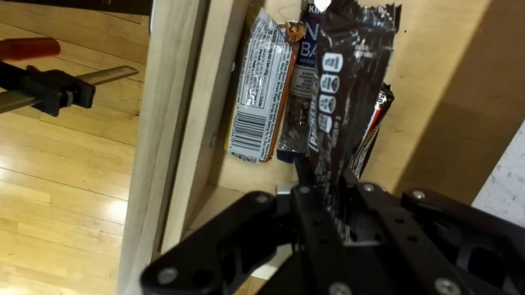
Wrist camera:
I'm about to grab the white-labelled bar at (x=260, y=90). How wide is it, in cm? around 3.9 centimeters
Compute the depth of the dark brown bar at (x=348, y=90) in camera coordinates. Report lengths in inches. around 4.5 inches
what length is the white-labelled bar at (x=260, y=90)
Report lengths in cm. around 11.5 centimeters
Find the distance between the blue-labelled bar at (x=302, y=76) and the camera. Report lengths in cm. around 23.8 centimeters
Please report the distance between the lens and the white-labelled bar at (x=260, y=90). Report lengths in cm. around 23.4 centimeters
